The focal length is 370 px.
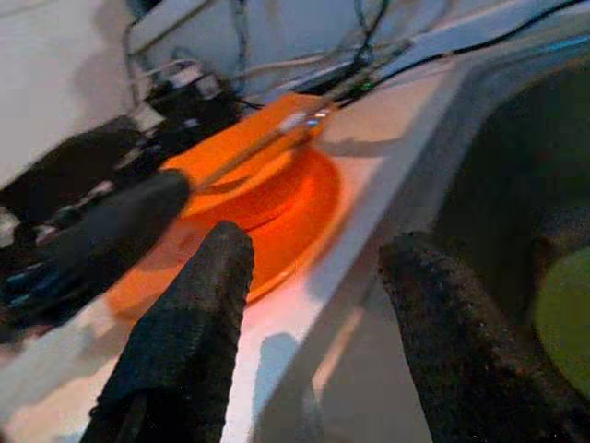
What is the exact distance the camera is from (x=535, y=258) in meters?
0.354

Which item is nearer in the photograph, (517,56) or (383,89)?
(517,56)

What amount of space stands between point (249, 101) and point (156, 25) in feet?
0.719

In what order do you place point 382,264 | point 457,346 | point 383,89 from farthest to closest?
1. point 383,89
2. point 382,264
3. point 457,346

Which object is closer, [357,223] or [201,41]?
[357,223]

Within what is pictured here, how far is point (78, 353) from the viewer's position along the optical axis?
301 millimetres

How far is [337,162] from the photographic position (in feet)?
1.178

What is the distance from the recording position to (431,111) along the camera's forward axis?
35.8cm

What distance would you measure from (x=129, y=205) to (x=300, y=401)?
0.114 metres

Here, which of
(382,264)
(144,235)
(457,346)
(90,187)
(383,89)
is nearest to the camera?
(457,346)

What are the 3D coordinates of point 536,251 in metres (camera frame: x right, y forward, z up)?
(0.237, 0.357, -0.037)

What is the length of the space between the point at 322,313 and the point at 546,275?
10.11 inches

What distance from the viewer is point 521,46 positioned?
0.374m

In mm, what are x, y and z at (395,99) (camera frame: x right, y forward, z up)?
(117, 424, 133)

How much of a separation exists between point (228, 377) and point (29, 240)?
145 mm

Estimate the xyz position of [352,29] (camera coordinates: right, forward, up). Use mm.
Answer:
(76, 481, 241)

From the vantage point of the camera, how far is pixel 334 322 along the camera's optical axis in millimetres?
195

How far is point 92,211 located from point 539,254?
15.11 inches

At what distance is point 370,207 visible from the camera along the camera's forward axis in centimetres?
27.2

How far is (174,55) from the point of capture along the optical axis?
69.8 cm

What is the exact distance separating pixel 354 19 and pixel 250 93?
23.8 centimetres

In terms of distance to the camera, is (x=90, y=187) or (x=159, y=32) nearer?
(x=90, y=187)

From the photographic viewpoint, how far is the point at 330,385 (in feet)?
0.545
